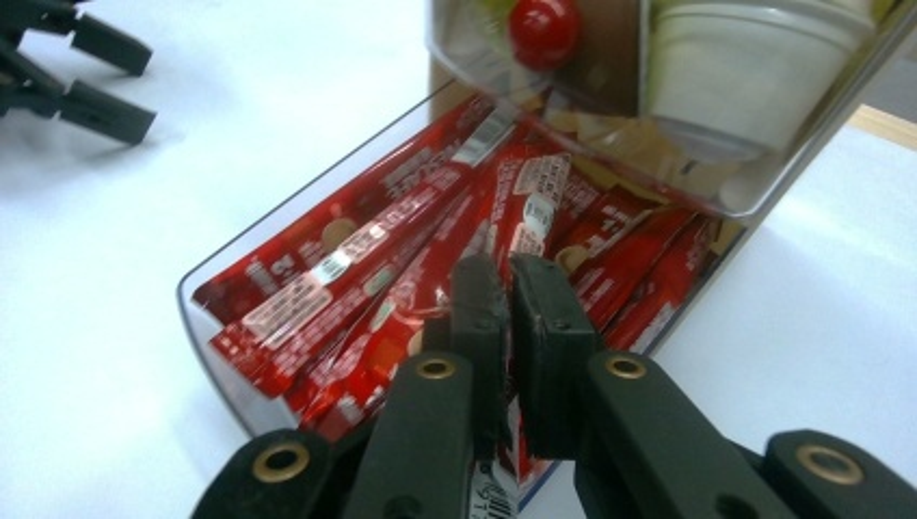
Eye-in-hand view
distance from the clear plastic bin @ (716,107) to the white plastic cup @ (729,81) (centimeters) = 0.6
